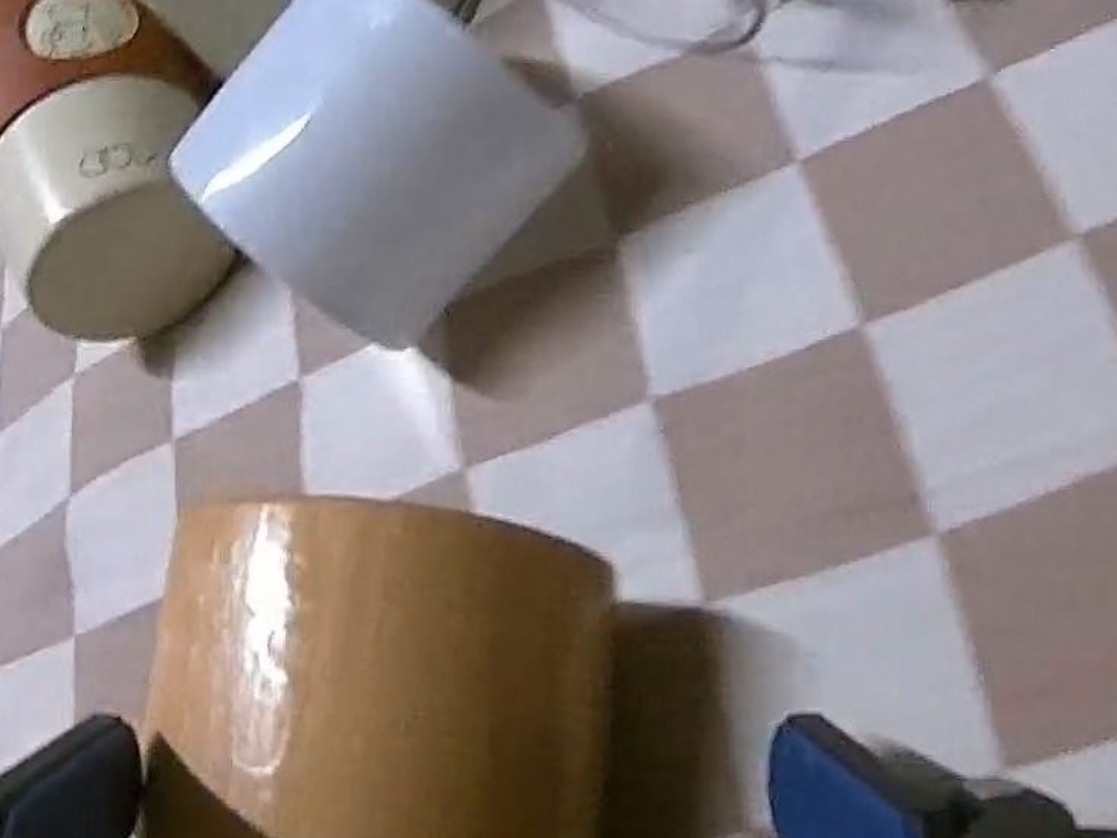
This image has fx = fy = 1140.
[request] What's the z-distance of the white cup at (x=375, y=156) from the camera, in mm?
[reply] 190 mm
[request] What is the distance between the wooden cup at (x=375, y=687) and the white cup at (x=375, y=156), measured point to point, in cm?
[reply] 9.9 cm
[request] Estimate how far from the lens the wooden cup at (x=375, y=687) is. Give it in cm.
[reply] 12.8 cm
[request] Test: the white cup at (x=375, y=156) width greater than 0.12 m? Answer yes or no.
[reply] No
